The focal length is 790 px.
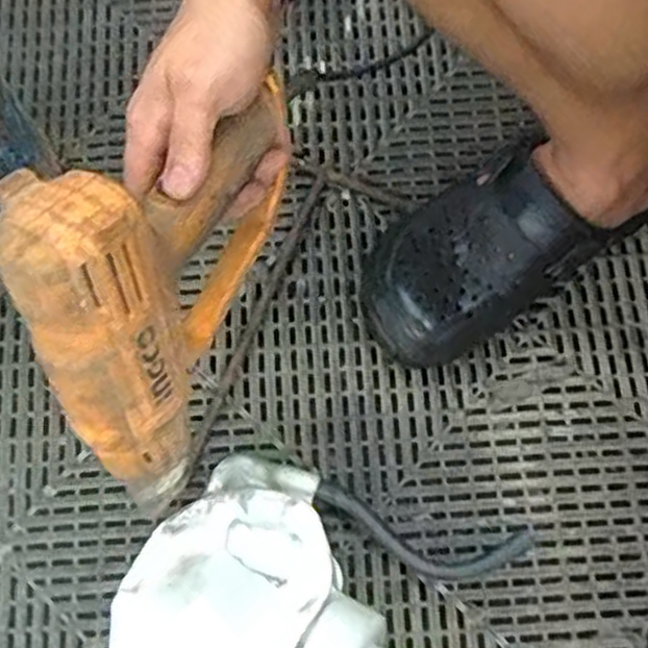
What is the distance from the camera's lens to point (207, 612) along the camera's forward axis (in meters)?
0.524

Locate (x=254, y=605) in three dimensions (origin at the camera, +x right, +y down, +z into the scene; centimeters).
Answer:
(-4.7, 18.9, 52.4)

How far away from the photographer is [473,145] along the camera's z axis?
0.694 metres

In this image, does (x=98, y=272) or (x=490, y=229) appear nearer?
(x=98, y=272)

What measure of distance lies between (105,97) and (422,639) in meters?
0.527

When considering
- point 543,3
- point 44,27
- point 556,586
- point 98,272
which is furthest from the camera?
point 44,27

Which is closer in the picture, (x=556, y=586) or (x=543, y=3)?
(x=543, y=3)

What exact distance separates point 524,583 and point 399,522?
10.2 centimetres

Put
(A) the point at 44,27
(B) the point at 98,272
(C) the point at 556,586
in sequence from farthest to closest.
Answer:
(A) the point at 44,27, (C) the point at 556,586, (B) the point at 98,272

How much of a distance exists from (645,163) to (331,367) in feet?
0.903

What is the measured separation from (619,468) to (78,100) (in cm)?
55.6

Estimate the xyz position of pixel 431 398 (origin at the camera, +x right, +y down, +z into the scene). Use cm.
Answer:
(8.6, 5.9, 62.5)

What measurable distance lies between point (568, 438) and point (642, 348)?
9.8 centimetres

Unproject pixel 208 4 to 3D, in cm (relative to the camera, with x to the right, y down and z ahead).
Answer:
(-5.9, -16.3, 40.5)

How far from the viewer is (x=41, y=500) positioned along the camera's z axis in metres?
0.609

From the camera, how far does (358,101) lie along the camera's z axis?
71.0 cm

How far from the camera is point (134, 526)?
1.962ft

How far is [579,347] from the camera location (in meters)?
0.636

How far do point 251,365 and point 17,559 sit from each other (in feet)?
0.763

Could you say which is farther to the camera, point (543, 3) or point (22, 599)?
point (22, 599)

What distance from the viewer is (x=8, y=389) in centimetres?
63.2

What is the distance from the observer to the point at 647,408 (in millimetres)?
620

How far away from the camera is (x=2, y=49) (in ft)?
2.417
